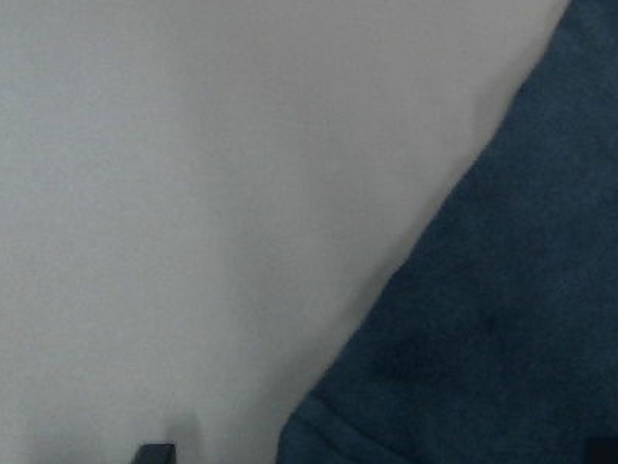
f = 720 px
Relative to the camera, the spot at pixel 295,252 sits at a depth of 177 mm.
A straight line from the spot at pixel 506,361 to the spot at pixel 295,252 would be 60 mm long.
The spot at pixel 506,361 lies at roughly 181 mm from the camera.
The spot at pixel 504,316 sits 184 mm from the camera.
Along the camera's viewing axis, the spot at pixel 199,100 is 192 mm out.
The distance between the lens and the spot at pixel 384,386 is 174 mm.
The distance of the spot at pixel 338,213 from the spot at pixel 384,386 is about 44 mm.
The spot at pixel 338,213 is at a depth of 184 mm.
